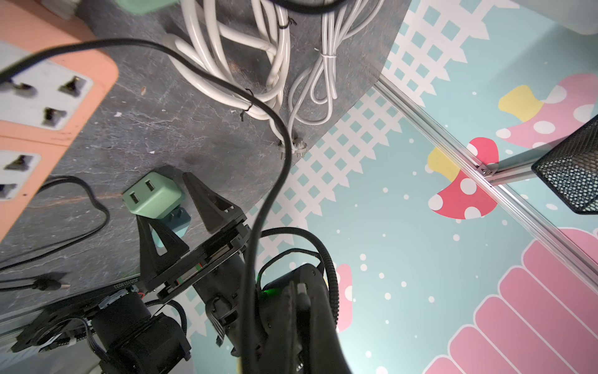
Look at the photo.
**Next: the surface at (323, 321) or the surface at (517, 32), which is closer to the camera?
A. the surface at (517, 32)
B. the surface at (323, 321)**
B

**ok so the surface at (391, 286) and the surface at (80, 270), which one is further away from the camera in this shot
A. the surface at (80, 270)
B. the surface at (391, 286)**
B

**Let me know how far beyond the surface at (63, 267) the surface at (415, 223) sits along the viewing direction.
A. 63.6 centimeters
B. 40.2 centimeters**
B

